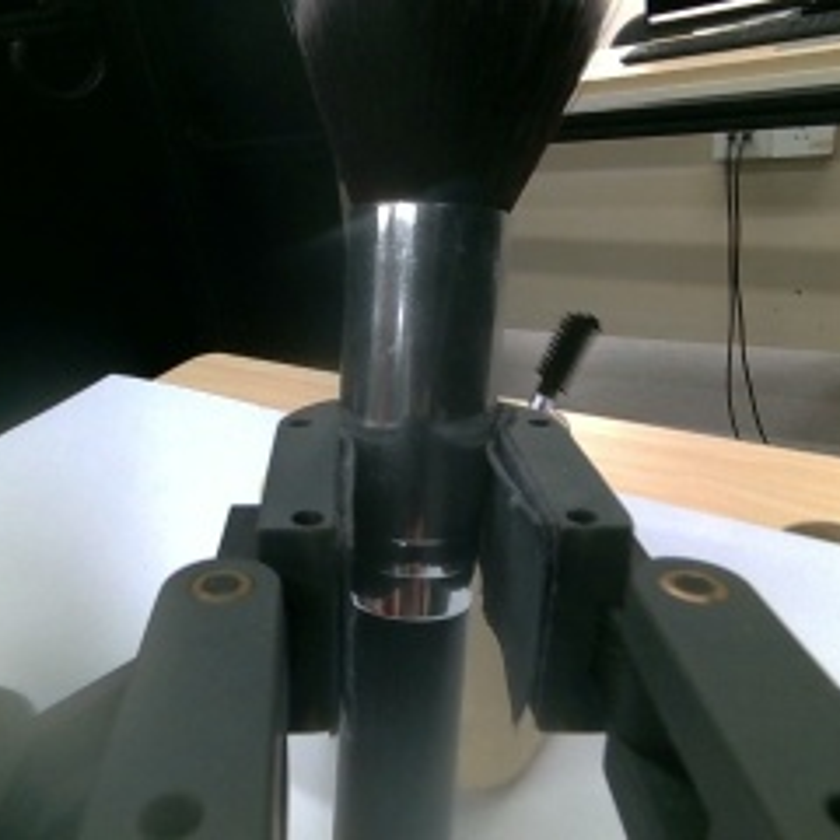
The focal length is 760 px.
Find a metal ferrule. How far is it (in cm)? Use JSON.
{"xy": [425, 246], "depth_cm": 7.8}
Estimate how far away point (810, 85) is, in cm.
82.8
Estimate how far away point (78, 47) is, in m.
1.394
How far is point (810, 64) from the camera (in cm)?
103.7
